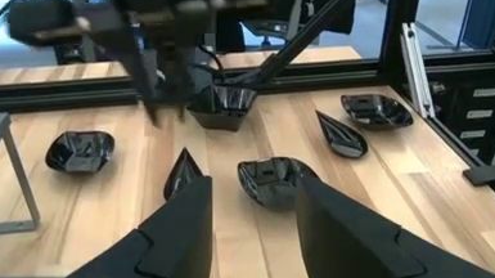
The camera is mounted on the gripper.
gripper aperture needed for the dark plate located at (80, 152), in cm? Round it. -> 8 centimeters
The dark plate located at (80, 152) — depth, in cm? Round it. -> 53 centimeters
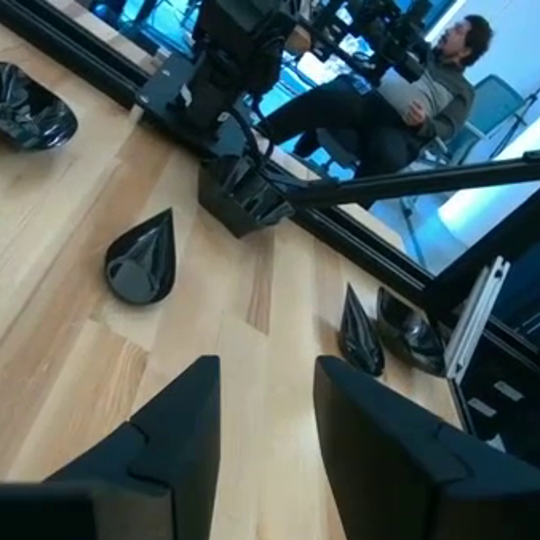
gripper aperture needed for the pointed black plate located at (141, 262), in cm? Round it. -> 5 centimeters
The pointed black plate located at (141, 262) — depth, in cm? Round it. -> 35 centimeters
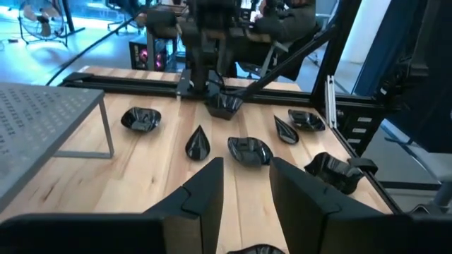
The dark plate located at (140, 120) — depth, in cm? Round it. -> 51 centimeters
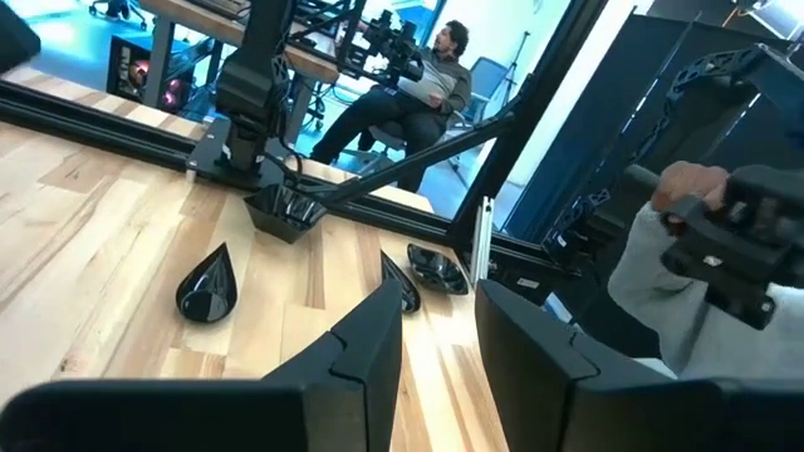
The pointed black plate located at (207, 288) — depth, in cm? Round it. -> 37 centimeters
